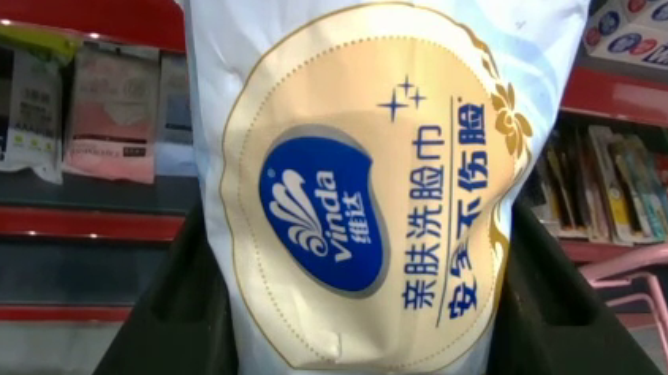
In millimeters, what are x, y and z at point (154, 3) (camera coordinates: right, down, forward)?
(-122, -124, 344)

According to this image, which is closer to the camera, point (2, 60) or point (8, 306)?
point (2, 60)

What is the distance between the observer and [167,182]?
2.312ft

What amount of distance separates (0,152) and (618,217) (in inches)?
38.99

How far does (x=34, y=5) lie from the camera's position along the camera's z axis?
0.33m

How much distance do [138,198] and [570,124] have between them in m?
0.82

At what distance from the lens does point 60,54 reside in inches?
27.48

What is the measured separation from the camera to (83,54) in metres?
0.71

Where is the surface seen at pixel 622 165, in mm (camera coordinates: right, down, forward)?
(563, -42, 1027)

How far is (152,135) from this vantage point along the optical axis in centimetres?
69.5

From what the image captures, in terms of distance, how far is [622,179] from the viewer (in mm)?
1008

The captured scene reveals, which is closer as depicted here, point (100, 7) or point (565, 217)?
point (100, 7)

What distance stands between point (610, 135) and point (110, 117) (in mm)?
925

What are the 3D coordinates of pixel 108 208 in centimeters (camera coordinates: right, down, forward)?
(-30.1, 2.9, 67.3)

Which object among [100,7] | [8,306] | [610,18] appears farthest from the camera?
[8,306]

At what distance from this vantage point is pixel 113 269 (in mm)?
985

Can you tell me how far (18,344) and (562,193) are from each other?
1065 millimetres

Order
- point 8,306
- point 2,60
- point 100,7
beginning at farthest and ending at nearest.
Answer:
1. point 8,306
2. point 2,60
3. point 100,7

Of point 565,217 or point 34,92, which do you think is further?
point 565,217

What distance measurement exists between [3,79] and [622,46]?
691 mm

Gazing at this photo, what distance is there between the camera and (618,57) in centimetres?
47.2

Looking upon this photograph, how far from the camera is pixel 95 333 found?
1.01 meters

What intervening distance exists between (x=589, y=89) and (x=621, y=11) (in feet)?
0.23
